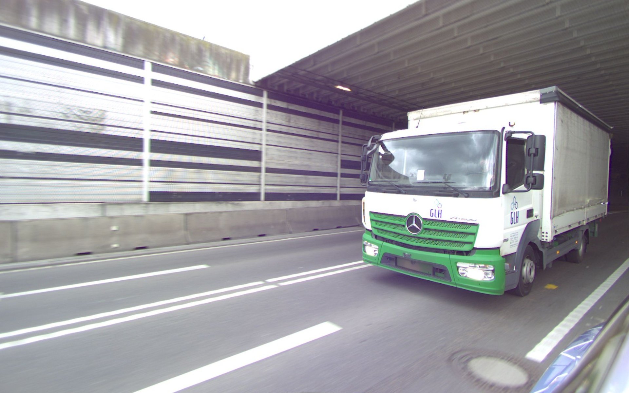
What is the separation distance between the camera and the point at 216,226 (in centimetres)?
961

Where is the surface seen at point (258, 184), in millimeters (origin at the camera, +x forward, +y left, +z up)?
(12048, 1906, 280)

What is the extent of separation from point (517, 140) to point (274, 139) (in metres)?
8.73

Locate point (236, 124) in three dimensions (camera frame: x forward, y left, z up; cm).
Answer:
(1143, 259, 230)

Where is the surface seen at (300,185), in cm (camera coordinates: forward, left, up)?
(1333, 39, 30)

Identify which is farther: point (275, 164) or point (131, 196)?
point (275, 164)

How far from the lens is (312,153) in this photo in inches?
538

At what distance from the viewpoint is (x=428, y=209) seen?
4.77 m

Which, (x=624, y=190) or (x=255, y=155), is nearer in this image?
(x=255, y=155)

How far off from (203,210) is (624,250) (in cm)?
1198

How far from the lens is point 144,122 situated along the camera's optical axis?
9.54 metres

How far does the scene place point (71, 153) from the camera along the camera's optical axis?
843 centimetres

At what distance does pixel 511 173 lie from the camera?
499cm

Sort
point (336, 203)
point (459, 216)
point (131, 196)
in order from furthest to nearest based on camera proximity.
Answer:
1. point (336, 203)
2. point (131, 196)
3. point (459, 216)

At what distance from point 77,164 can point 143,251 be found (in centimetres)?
307

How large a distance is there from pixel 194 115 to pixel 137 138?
6.15ft

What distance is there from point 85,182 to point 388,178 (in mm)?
7978

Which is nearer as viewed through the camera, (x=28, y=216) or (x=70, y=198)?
(x=28, y=216)

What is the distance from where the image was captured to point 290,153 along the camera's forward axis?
1293 centimetres

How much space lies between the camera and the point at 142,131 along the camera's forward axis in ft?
31.1

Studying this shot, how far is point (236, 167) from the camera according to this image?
11.5 metres

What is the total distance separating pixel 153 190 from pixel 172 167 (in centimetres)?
87

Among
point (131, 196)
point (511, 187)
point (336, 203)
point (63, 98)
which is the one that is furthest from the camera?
point (336, 203)
